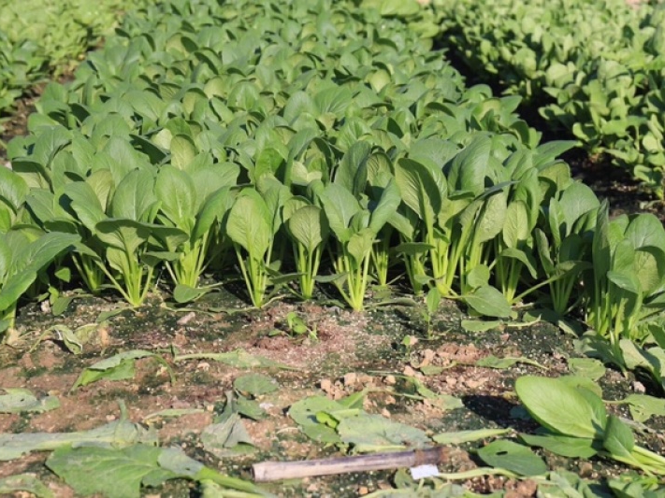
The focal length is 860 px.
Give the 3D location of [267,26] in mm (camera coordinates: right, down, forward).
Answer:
(-529, -1823, 7072)

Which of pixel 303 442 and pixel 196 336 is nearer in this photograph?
pixel 303 442

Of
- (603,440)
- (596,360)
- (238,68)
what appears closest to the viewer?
(603,440)

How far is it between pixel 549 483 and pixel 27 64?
5939mm

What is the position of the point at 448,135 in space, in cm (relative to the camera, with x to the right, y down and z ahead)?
(54, -53, 404)

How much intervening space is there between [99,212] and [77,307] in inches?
18.1

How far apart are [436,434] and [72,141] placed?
6.45 ft

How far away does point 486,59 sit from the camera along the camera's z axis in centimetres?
815

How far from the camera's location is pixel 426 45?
28.2 ft

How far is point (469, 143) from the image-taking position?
3.68 m

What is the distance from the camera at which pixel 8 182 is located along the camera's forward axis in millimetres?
3327

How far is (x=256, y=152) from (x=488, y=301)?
117cm

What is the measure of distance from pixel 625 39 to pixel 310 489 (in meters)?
5.86

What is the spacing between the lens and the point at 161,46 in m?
6.27

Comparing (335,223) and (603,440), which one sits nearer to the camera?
(603,440)

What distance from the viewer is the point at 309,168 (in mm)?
3587

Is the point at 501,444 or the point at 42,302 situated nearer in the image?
the point at 501,444

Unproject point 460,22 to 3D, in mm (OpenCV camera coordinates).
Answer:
(1391, -2458, 9403)

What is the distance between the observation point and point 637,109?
229 inches

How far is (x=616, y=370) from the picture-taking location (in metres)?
3.00

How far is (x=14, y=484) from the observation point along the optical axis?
2.21 metres

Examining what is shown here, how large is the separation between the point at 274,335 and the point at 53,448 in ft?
3.15

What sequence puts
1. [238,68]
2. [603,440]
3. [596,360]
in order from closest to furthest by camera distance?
[603,440]
[596,360]
[238,68]
